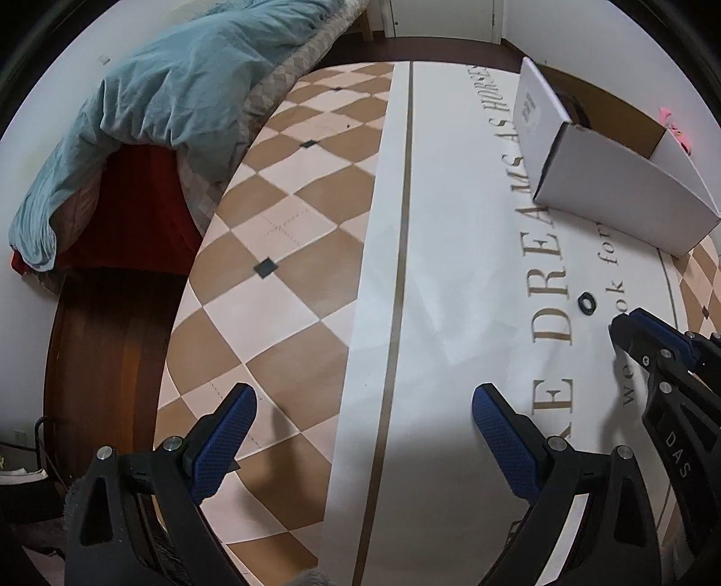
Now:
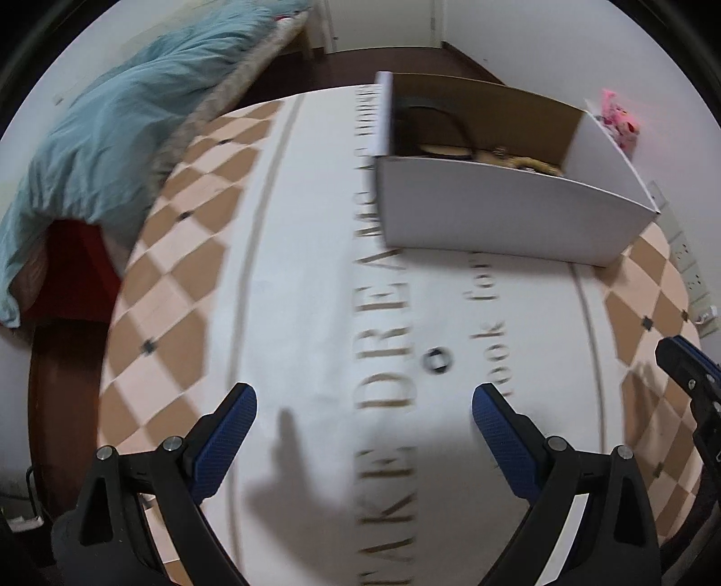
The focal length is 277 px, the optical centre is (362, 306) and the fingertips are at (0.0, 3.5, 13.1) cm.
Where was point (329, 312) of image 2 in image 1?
[496, 249]
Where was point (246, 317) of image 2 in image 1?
[410, 242]
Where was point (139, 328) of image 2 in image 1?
[248, 249]
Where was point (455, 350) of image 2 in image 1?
[596, 298]
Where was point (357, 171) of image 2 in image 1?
[496, 137]
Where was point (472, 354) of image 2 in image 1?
[607, 303]
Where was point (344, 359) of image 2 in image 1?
[518, 292]
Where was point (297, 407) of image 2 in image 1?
[477, 334]
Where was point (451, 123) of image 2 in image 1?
[575, 111]
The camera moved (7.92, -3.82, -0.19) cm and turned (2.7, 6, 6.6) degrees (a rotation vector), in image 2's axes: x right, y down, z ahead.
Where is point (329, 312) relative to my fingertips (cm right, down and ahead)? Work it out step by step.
In image 1: (496, 249)
Lens distortion: too large to triangulate
Depth by eye ≈ 15.6 cm
Right of the camera = (x − centre x) × depth ÷ focal length = (329 − 362) × 15.6 ÷ 277 = -1.9 cm
Down from the camera = (y − centre y) × depth ÷ focal length = (312 − 306) × 15.6 ÷ 277 = 0.3 cm
Offset = (right, down, depth) − fingertips = (-1.9, 0.3, 15.6) − (0.0, 3.5, 13.1) = (-1.9, -3.2, 2.5) cm
Between the fingers? no
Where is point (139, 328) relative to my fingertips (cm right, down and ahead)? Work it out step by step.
In image 1: (248, 249)
Lens distortion: too large to triangulate
Depth by eye ≈ 16.5 cm
Right of the camera ≈ -17.5 cm
Down from the camera ≈ 1.7 cm
Offset = (right, down, depth) − fingertips = (-17.5, 1.7, 16.5) − (0.0, 3.5, 13.1) = (-17.5, -1.8, 3.4) cm
Between the fingers? no
